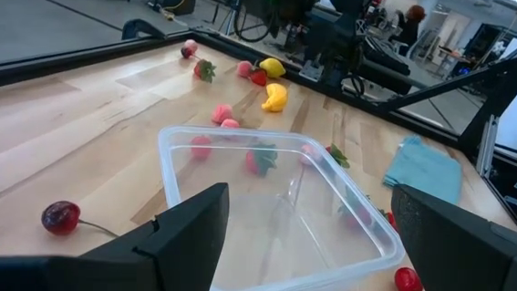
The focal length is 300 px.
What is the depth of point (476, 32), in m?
3.516
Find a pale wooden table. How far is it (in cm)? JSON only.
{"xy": [73, 123], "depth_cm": 34.3}
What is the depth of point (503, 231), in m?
0.069
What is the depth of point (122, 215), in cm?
26.4
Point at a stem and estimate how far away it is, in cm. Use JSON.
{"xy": [100, 227], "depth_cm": 24.6}
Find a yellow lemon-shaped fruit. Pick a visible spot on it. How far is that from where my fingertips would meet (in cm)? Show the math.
Where the fingertips would meet: pixel (312, 196), depth ≈ 11.0 cm
Yellow lemon-shaped fruit: pixel (272, 67), depth ≈ 66.9 cm
Forward = object depth − fingertip depth = 66.9 − 11.0 = 55.9 cm
Right of the fingertips ≈ -4.0 cm
Down from the fingertips ≈ -19.4 cm
Distance = √(forward² + right² + down²) = √(55.9² + (-4.0)² + (-19.4)²) = 59.3 cm
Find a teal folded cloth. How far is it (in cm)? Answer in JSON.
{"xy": [427, 167], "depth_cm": 52.3}
